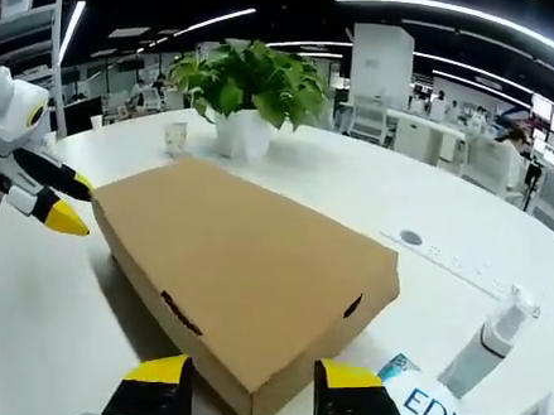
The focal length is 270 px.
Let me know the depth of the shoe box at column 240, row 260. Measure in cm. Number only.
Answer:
16.6
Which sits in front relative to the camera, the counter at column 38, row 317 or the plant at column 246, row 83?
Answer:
counter
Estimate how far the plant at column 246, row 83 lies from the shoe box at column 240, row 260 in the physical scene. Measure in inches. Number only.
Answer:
19.0
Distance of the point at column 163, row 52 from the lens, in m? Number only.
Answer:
5.474
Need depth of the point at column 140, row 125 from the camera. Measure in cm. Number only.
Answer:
117.4
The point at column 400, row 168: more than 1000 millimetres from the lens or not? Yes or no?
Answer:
No.
